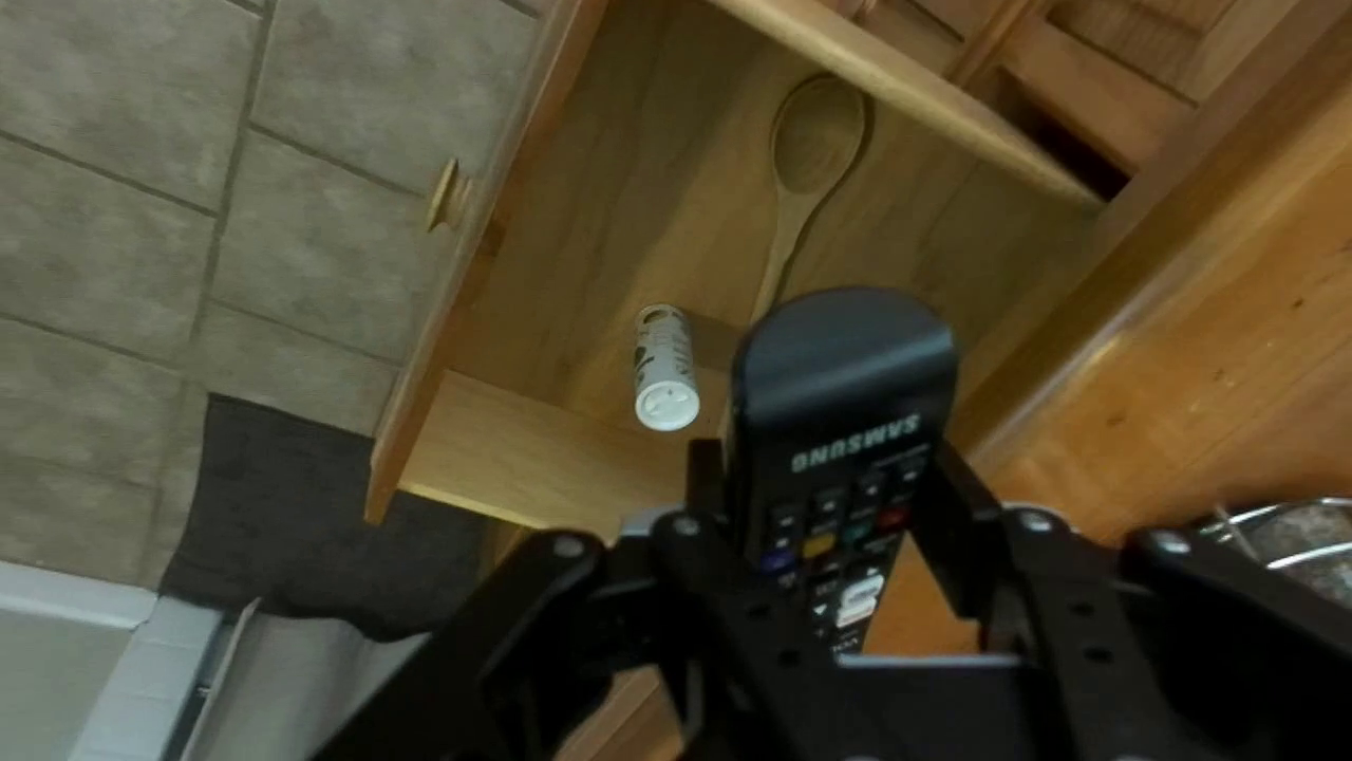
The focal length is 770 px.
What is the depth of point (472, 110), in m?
1.070
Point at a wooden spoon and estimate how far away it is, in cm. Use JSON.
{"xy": [819, 138], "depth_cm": 48.1}
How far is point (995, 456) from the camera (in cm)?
31.6
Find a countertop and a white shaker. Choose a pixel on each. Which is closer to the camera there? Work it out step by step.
Countertop: pixel (1215, 423), depth ≈ 31.3 cm
White shaker: pixel (664, 360), depth ≈ 50.1 cm
Compare the depths: 31.3 < 50.1
Closer to the camera: countertop
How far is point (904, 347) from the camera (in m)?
0.136
